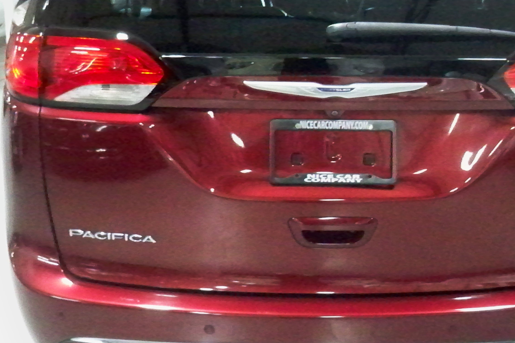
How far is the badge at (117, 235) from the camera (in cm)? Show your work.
Endpoints: (68, 232), (155, 240)
Real size ≈ 21.8 cm
Size in pixels = √((155 - 68)² + (240 - 232)²) = 87 px
Focal length ≈ 850 px
Depth = focal length × real size / size in pixels = 850 × 21.8 / 87 = 213.0 cm
